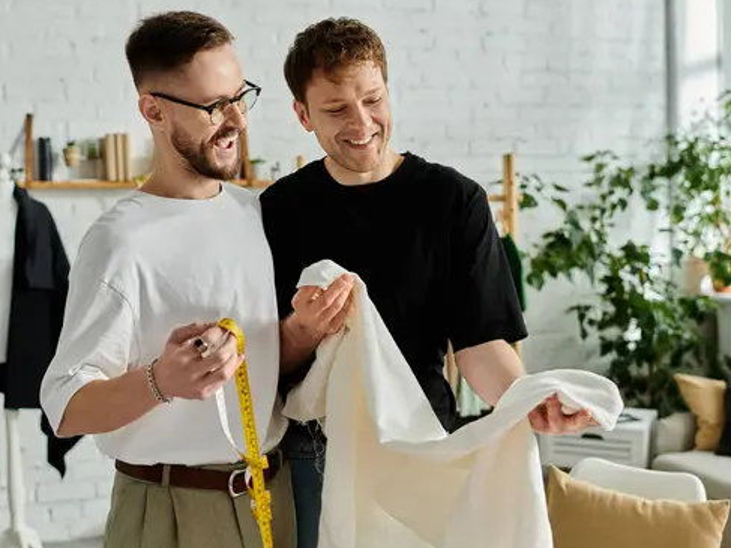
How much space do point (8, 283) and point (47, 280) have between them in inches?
6.5

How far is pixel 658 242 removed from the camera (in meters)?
6.24

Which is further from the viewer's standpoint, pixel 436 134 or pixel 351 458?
pixel 436 134

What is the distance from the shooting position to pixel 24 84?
4.93 metres

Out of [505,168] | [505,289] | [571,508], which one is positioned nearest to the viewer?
[505,289]

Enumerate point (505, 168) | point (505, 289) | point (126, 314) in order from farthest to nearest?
point (505, 168)
point (505, 289)
point (126, 314)

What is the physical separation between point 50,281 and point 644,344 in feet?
9.86

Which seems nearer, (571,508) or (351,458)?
(351,458)

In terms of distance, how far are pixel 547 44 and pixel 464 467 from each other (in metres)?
4.46

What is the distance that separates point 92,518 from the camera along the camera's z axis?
16.8 ft

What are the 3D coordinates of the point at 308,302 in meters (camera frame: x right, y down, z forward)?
(-0.09, 0.05, 1.70)

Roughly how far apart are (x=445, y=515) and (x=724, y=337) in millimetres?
4521

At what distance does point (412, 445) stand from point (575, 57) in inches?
181

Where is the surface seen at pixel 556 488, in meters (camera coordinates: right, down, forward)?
(0.57, 0.64, 3.23)

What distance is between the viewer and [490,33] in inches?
226

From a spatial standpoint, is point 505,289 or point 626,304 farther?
point 626,304

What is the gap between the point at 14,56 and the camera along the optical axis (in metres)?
4.91

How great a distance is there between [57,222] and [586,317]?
2.80 metres

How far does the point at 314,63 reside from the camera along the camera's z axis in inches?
73.4

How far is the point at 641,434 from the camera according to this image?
503 centimetres

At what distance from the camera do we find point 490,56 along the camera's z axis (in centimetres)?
575

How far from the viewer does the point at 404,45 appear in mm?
5590

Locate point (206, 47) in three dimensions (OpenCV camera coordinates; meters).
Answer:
(-0.26, -0.36, 1.73)
